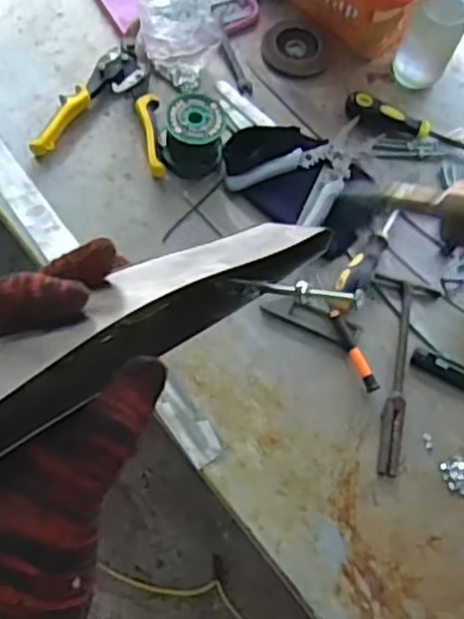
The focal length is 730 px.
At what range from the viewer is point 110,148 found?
886 millimetres

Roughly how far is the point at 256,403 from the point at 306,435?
0.061 meters

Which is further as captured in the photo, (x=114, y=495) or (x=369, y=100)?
(x=114, y=495)

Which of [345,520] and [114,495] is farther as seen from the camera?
[114,495]

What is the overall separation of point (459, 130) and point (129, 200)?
425mm

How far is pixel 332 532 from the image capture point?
2.382 feet

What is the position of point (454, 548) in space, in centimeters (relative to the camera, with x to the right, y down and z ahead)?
(22.2, 23.9, 73.6)

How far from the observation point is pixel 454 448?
0.777 m

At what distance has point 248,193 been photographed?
0.869 m

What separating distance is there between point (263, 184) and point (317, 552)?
16.54 inches

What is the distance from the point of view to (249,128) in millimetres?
888

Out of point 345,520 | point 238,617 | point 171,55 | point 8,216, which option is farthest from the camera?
point 238,617

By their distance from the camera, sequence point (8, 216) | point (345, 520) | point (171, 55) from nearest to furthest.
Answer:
point (345, 520), point (8, 216), point (171, 55)

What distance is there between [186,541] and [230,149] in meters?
0.848

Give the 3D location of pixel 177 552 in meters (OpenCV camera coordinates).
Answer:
(-0.107, 0.475, 1.421)

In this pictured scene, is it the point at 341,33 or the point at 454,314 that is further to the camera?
the point at 341,33

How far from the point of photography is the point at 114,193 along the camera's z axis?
0.862 meters

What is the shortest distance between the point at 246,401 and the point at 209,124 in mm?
319

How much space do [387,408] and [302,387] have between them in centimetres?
9.2

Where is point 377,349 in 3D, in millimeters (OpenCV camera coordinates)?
(159, 44, 812)

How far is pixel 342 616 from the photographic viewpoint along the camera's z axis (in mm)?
696

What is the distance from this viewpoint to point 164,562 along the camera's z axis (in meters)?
1.412

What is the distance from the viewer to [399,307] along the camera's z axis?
0.836 m
